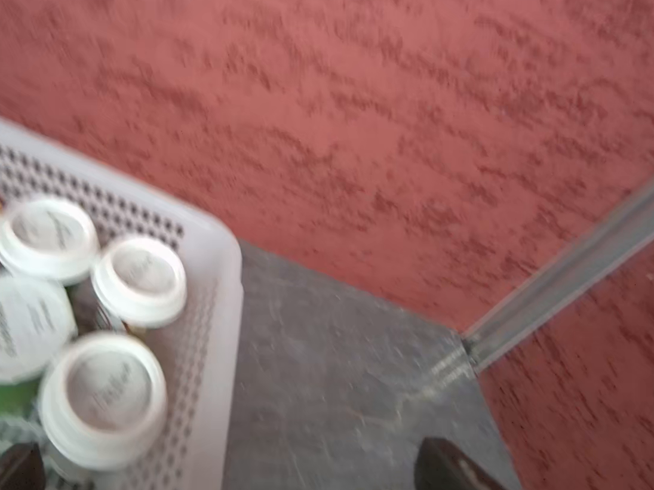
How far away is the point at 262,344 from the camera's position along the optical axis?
0.420m

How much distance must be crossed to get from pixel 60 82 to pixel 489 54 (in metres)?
0.454

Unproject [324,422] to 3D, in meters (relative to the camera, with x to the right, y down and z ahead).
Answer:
(-0.007, 0.158, 0.399)

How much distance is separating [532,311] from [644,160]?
0.206 metres

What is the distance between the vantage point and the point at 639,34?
46.4 centimetres

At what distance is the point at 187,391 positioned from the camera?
253 millimetres

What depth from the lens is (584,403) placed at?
56.2 centimetres

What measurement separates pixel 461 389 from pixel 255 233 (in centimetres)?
31.5

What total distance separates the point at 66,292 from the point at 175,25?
0.274 m

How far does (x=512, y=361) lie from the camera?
658 millimetres

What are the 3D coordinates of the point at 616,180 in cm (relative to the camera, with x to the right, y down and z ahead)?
(31.7, -7.0, 56.0)

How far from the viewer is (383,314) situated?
0.582 metres

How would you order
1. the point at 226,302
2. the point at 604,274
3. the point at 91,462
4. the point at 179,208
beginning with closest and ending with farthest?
1. the point at 91,462
2. the point at 226,302
3. the point at 179,208
4. the point at 604,274

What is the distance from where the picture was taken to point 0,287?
0.720ft

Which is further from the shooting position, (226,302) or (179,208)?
(179,208)

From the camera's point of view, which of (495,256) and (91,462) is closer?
(91,462)

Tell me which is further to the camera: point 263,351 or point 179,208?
point 263,351

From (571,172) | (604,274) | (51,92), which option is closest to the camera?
(51,92)

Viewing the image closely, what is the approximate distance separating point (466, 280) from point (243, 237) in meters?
0.313

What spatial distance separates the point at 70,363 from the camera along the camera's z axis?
0.698ft

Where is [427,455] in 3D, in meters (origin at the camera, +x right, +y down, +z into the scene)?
(0.021, 0.044, 0.101)

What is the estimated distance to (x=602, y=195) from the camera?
1.867ft

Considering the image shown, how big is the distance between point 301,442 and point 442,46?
0.379 metres
